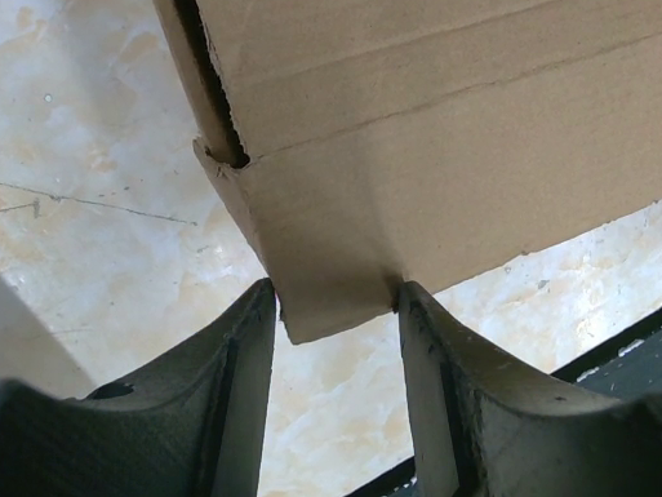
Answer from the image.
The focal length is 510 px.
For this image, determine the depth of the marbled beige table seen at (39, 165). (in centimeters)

It's about 18.1 centimeters away.

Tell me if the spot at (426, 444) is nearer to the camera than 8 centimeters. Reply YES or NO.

NO

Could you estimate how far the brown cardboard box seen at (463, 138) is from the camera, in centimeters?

13.7 centimeters.

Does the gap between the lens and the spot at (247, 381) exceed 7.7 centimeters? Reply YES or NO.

YES

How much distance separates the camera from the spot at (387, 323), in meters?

Approximately 0.255 meters.

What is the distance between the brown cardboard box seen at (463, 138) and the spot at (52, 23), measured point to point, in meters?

0.142 meters or so.

